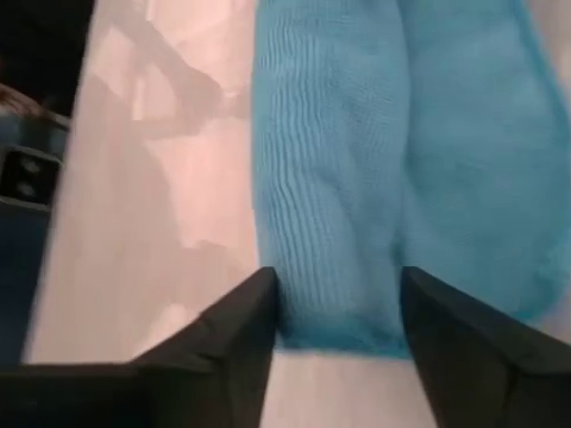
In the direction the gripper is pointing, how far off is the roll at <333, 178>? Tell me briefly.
Approximately 1.5 centimeters.
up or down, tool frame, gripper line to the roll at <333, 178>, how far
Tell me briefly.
Target offset 2.6 centimeters up.
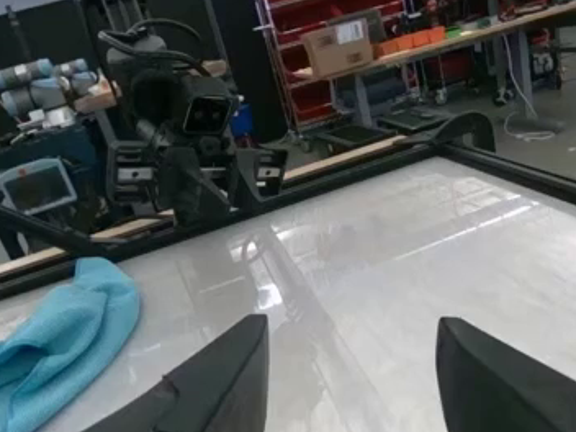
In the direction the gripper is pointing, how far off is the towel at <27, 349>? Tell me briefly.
Approximately 30.7 centimeters.
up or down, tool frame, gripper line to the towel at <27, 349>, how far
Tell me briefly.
Target offset 19.7 centimeters down.
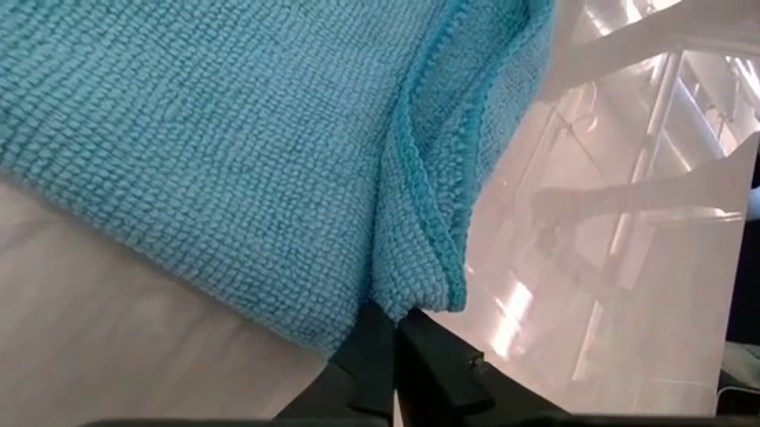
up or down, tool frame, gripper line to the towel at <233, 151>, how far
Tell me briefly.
Target offset 4.2 centimeters up.
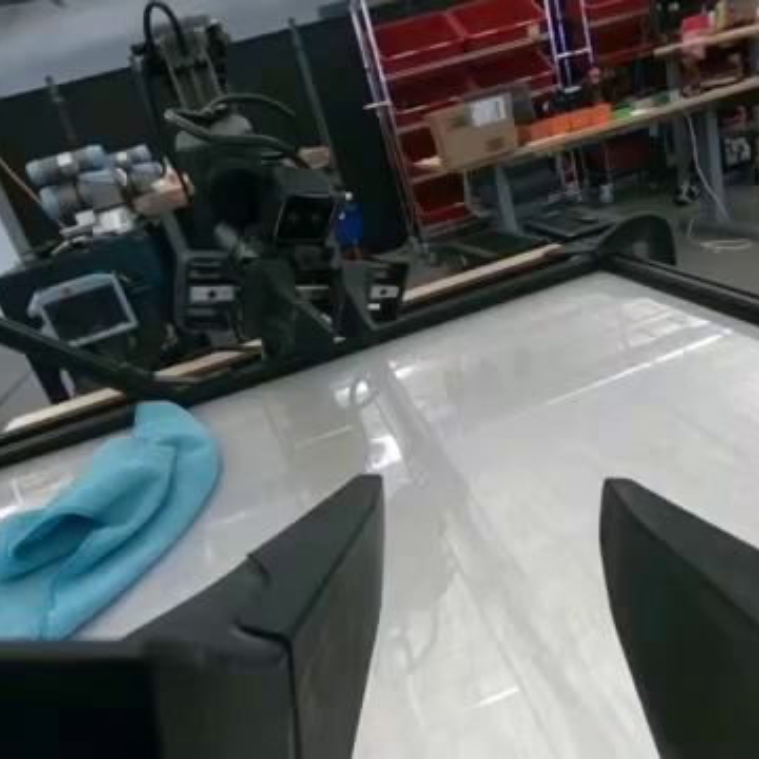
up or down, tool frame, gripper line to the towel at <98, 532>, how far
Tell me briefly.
Target offset 19.7 centimeters down.
